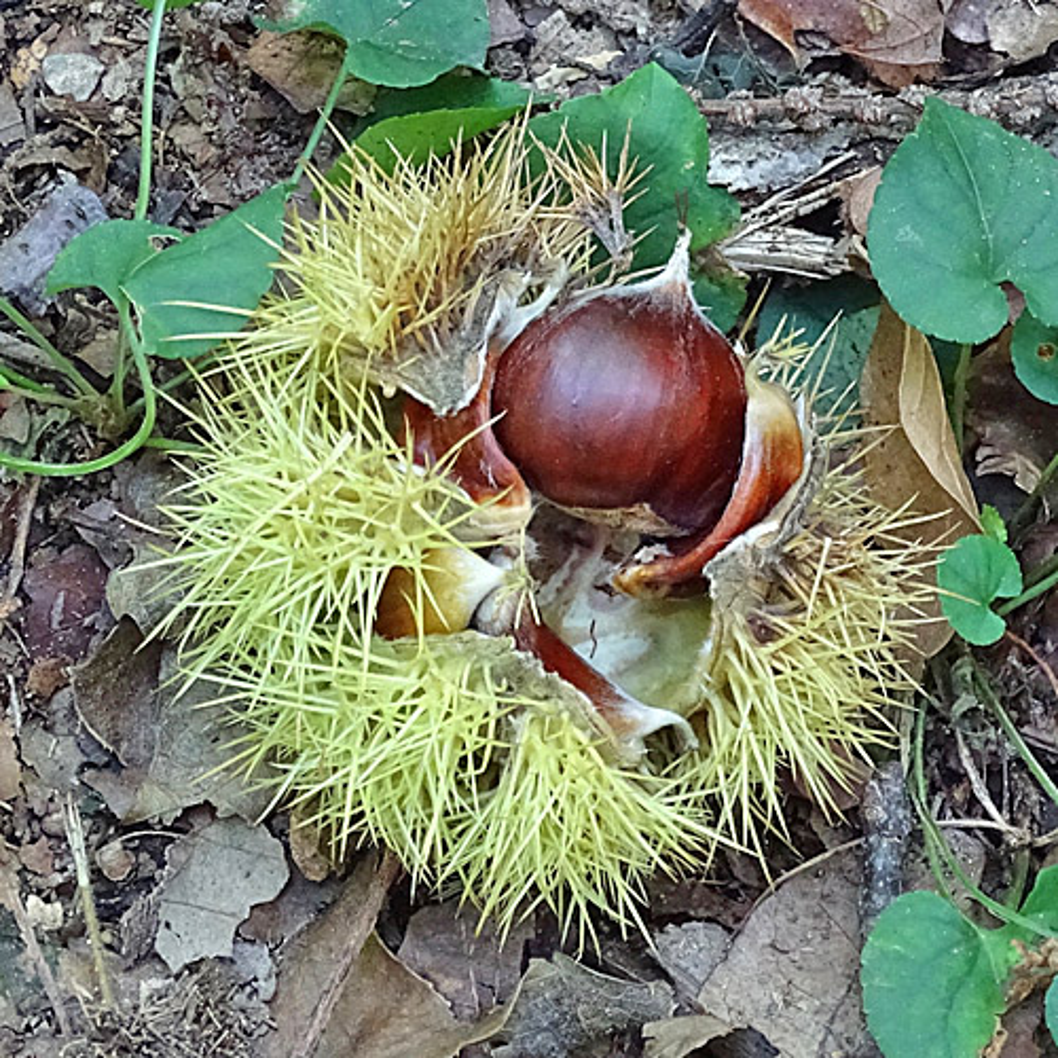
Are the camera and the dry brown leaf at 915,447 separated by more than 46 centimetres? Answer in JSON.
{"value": false}

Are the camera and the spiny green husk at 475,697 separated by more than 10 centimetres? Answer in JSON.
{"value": true}

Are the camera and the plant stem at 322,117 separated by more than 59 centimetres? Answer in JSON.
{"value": false}

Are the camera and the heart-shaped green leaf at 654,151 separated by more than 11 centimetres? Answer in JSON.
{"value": true}

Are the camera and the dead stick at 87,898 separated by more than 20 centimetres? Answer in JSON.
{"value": true}

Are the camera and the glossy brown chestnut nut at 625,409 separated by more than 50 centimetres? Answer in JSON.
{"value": false}

